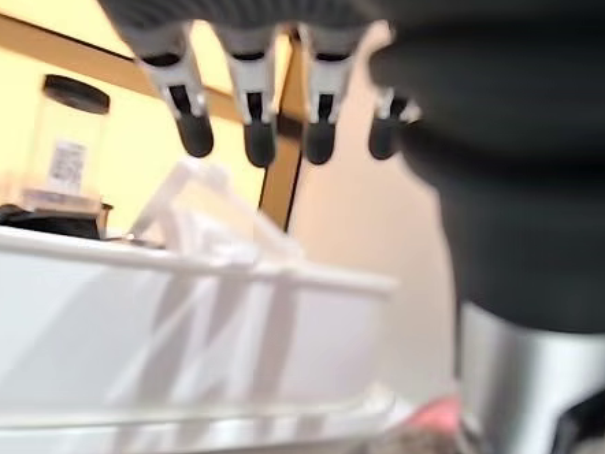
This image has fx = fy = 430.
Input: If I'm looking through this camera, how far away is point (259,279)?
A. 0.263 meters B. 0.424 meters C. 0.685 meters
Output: A
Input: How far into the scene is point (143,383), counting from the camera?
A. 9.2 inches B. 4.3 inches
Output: A
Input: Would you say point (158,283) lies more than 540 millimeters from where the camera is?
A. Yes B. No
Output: B
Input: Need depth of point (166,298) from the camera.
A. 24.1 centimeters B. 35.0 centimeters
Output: A
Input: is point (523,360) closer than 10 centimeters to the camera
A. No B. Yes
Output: B
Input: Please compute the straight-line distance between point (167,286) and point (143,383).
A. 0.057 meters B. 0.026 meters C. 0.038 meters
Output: A
